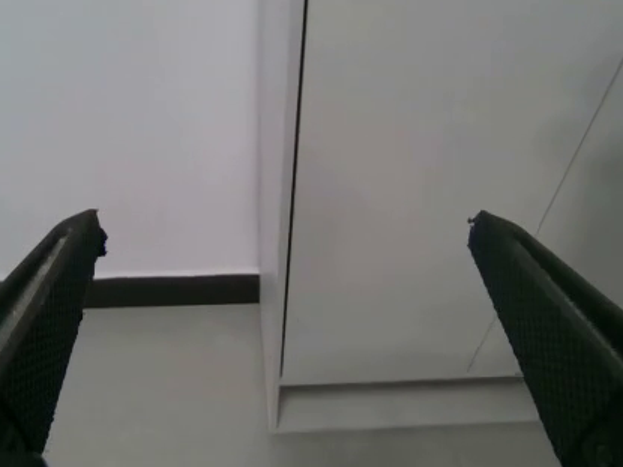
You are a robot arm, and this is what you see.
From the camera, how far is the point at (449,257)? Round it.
56 cm.

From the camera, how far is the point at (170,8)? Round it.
61 cm.

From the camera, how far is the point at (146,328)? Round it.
86 cm.

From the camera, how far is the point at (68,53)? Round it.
61 cm.

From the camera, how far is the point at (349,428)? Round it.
79 cm.

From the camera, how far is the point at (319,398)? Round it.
79 cm.

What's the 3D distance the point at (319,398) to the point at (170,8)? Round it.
62 cm.

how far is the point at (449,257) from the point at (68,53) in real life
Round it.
54 cm.

